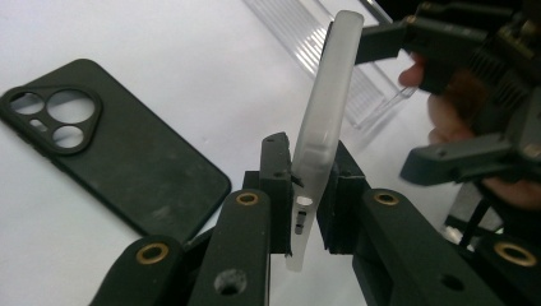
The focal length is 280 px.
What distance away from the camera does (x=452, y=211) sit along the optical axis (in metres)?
0.360

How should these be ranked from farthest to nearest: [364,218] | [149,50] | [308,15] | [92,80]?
[308,15] → [149,50] → [92,80] → [364,218]

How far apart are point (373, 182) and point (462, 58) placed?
0.178 metres

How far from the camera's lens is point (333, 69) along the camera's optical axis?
0.088 metres

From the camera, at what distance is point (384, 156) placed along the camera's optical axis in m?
0.345

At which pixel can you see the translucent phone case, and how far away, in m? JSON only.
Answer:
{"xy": [326, 120], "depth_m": 0.080}

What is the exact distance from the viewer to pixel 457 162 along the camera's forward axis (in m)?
0.121

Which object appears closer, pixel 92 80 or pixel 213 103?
pixel 92 80

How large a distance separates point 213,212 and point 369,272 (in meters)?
0.168

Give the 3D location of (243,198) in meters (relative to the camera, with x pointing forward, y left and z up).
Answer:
(0.074, 0.007, -0.012)

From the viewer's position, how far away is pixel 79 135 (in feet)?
0.656

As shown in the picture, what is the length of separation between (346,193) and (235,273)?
0.041m

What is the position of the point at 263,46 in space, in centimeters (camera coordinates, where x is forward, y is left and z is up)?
(33.1, 0.9, 12.8)

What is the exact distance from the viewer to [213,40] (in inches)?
11.92

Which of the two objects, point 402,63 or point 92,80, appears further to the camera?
point 402,63

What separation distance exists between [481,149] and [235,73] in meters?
0.235

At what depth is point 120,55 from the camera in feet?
0.816

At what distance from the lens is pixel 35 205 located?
7.08 inches
